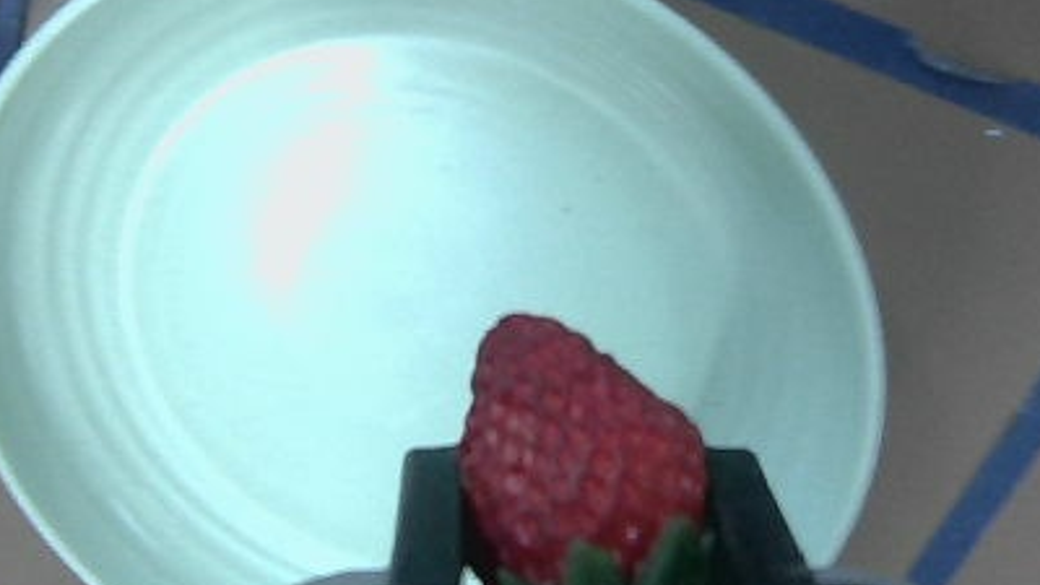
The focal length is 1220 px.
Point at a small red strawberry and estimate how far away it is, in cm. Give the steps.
Position in the image: (583, 469)
Opposite edges: (464, 487), (705, 487)
Size in the image = 705 - 464 = 241 px
Physical size: about 2.7 cm
Distance = focal length * physical size / size in the image = 1220 * 2.7 / 241 = 13.7 cm
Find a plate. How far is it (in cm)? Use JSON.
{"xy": [323, 139], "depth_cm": 25.2}
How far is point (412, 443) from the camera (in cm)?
28.2
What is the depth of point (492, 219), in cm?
25.6
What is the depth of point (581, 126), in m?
0.242
